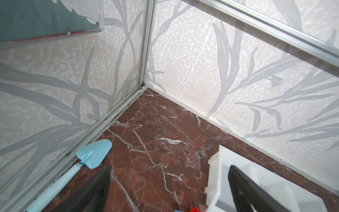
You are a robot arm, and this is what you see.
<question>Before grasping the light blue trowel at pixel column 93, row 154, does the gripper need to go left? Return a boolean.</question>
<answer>true</answer>
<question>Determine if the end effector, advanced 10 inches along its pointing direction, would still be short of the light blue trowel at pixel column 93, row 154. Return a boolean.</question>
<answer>false</answer>
